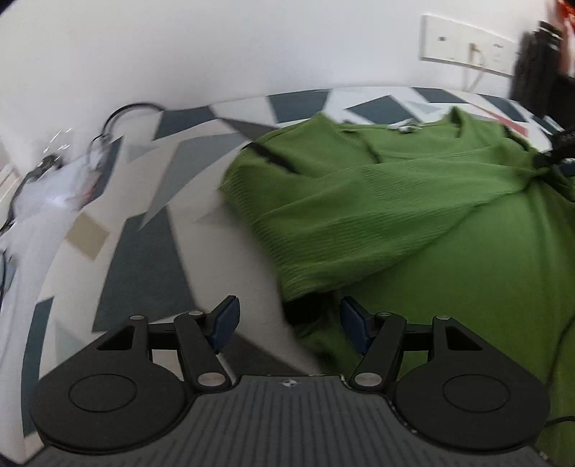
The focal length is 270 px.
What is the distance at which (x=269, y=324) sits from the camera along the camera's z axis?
166 millimetres

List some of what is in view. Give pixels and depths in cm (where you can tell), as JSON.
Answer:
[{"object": "patterned tabletop", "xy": [143, 259], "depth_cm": 21.5}, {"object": "looped black cable", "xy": [118, 112]}]

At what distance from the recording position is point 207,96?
0.393 m

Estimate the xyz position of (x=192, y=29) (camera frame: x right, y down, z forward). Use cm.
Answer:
(-15.6, -33.4, 31.1)

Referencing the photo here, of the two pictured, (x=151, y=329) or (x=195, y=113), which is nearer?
(x=151, y=329)

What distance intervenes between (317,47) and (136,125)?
12.90 inches

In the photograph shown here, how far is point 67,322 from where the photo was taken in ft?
0.559

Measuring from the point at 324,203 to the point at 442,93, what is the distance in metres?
0.427

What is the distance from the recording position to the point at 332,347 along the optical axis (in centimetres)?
13.9

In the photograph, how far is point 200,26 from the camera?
12.19 inches

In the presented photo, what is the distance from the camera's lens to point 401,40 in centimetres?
34.2

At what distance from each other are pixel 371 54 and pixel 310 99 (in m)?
0.148

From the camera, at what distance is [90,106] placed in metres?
0.358

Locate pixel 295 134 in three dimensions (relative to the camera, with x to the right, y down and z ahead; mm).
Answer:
(7, -112, 276)

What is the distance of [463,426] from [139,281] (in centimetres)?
23.2

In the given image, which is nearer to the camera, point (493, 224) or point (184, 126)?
point (493, 224)

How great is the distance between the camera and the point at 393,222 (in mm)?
159

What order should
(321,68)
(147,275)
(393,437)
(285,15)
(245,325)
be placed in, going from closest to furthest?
(393,437) → (245,325) → (147,275) → (285,15) → (321,68)
